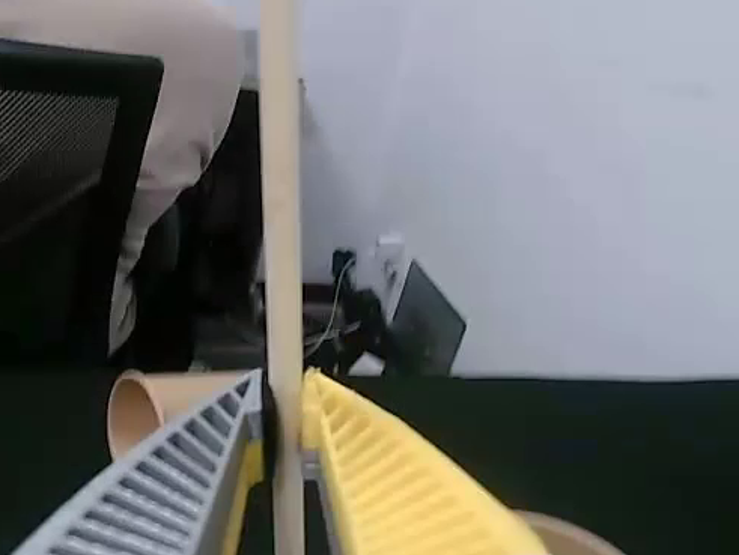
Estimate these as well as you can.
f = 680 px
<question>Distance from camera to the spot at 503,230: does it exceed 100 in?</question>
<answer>No.</answer>
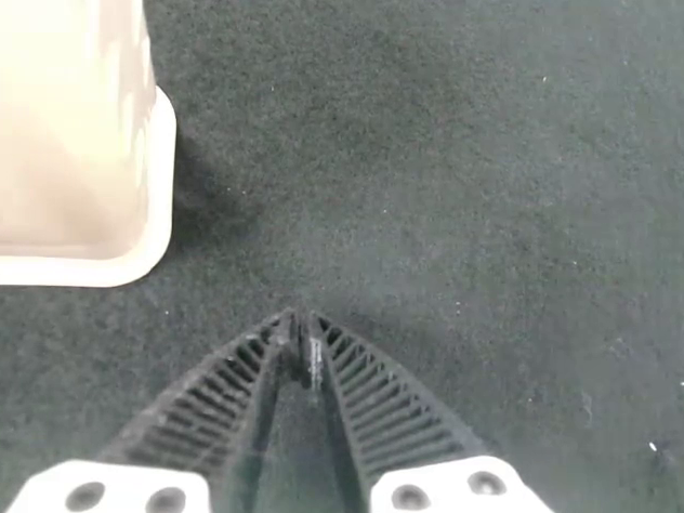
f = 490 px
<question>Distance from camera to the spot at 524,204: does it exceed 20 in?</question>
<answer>No.</answer>
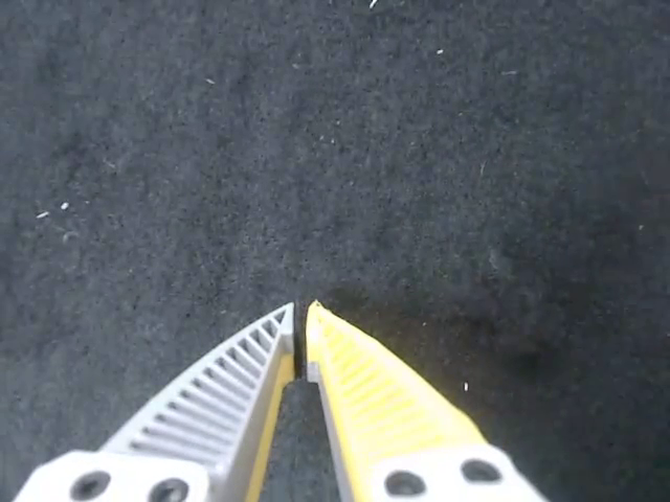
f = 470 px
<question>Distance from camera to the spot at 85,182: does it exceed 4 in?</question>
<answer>Yes.</answer>
